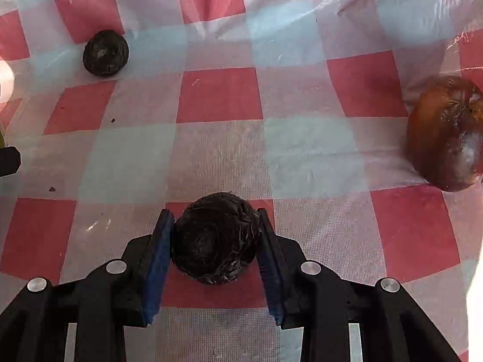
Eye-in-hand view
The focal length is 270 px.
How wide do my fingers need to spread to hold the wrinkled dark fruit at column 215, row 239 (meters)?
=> 0.035 meters wide.
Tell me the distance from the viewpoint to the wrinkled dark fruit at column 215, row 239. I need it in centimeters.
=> The wrinkled dark fruit at column 215, row 239 sits about 10.0 centimeters away.
